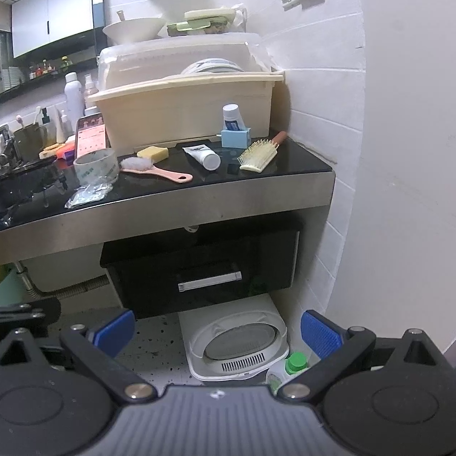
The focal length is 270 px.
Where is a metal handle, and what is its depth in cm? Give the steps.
Location: (233, 276)
Edge pixels: (178, 287), (241, 275)
Span in the image = √((241 − 178)² + (287 − 275)²) = 64 px
Real span ≈ 14.2 cm
Depth = focal length × real span / span in the image = 270 × 14.2 / 64 = 59.9 cm
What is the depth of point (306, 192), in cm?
45.3
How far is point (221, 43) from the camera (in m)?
0.505
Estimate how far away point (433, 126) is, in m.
0.205
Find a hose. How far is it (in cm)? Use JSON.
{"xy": [75, 289], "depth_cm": 81.9}
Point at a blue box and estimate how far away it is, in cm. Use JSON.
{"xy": [237, 140], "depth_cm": 51.6}
